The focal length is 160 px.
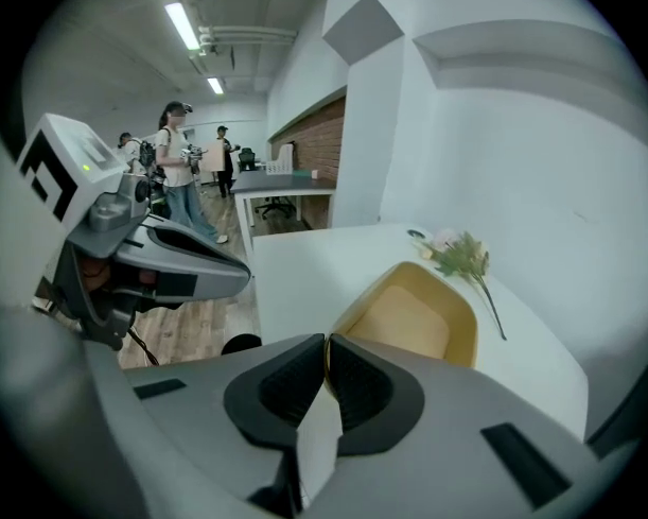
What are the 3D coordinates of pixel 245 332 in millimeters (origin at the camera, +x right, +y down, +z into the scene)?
(-513, 480, 941)

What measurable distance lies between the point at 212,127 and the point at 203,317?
542.0cm

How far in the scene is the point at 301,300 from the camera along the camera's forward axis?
25.6cm

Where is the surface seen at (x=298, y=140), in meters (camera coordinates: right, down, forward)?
(-0.374, -1.717, 1.979)

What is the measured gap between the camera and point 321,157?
1434 mm

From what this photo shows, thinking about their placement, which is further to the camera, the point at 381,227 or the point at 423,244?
the point at 381,227

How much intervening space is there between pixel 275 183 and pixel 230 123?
4731 mm

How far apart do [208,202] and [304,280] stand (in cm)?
397.3

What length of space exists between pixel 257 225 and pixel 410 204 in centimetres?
210.9

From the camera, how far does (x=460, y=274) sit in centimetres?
31.6

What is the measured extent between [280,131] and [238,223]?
197.8 centimetres

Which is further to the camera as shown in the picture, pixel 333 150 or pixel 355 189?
pixel 333 150

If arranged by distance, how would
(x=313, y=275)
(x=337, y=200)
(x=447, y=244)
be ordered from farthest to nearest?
(x=337, y=200), (x=447, y=244), (x=313, y=275)

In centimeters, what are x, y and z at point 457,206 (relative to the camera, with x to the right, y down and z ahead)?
(48.1, -18.9, 45.8)

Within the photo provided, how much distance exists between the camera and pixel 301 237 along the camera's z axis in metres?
0.421

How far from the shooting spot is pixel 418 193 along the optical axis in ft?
1.966

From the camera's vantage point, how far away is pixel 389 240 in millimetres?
453

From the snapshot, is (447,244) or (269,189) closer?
(447,244)

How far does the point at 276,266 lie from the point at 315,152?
1.710 meters

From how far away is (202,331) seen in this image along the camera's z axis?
2.893 feet

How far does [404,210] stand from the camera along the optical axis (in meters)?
0.634

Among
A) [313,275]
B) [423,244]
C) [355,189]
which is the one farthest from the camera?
[355,189]

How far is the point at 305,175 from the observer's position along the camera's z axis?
1493 mm
